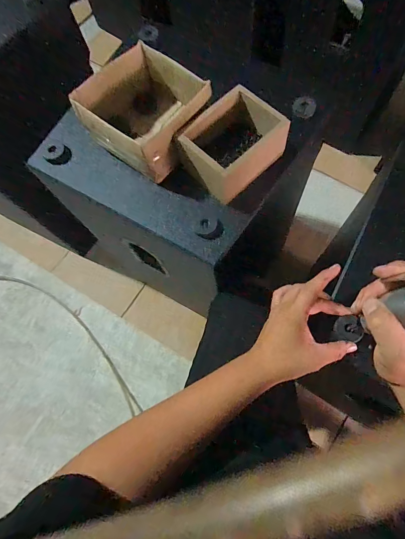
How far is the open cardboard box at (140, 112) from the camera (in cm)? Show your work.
Endpoints: (70, 93), (176, 163)
True size: about 20.4 cm
Size in pixels = sqrt((176 - 70)^2 + (163 - 93)^2) = 127 px
Focal length: about 320 px
Depth = focal length * true size / size in pixels = 320 * 20.4 / 127 = 51.4 cm
